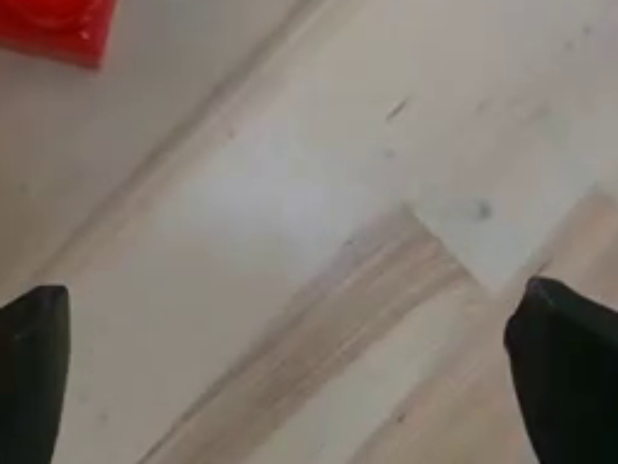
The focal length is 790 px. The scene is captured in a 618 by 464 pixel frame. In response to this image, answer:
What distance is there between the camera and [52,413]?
97 millimetres

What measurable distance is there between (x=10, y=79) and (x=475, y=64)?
0.439 feet

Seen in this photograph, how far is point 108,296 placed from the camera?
21.2 cm

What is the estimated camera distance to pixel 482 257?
24.0 centimetres

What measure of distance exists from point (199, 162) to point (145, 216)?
21 mm

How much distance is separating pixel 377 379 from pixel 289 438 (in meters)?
0.03

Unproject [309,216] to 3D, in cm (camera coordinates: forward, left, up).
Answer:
(22.6, 0.1, 0.5)

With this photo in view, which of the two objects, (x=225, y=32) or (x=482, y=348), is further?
(x=482, y=348)

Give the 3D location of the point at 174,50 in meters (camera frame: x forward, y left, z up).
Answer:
(0.215, 0.038, 0.051)

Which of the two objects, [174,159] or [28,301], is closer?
[28,301]

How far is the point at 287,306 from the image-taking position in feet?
0.74

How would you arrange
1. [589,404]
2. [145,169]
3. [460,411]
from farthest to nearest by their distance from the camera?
1. [460,411]
2. [145,169]
3. [589,404]

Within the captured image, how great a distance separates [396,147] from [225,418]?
0.297 ft

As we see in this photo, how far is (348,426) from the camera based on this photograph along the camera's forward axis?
9.07 inches

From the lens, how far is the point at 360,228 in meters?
0.23

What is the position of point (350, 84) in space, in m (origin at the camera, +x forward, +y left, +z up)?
(0.228, -0.011, 0.043)

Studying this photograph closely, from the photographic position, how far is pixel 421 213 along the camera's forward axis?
9.25 inches

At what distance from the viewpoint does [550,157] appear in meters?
0.25

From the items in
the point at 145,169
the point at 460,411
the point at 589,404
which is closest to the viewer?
the point at 589,404

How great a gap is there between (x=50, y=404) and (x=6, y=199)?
0.12m

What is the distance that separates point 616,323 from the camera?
0.10 metres

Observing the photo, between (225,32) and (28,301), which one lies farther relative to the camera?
(225,32)

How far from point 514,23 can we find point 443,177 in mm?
52
